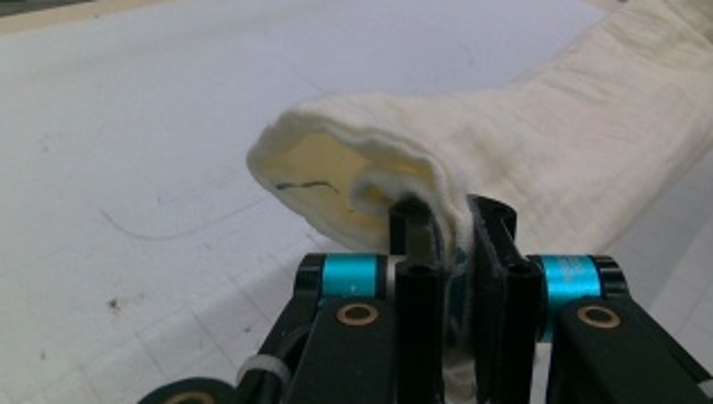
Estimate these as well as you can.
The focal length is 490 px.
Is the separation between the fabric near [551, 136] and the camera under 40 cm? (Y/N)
Y
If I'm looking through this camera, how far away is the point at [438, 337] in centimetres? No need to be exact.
approx. 8 cm
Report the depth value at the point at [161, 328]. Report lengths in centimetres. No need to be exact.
approx. 19 cm
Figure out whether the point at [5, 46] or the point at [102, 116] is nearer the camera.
the point at [102, 116]
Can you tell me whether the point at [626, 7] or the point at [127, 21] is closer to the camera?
the point at [626, 7]
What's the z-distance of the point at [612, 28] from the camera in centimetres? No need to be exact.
approx. 24 cm
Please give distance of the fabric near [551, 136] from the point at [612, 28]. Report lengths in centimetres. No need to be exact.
approx. 11 cm
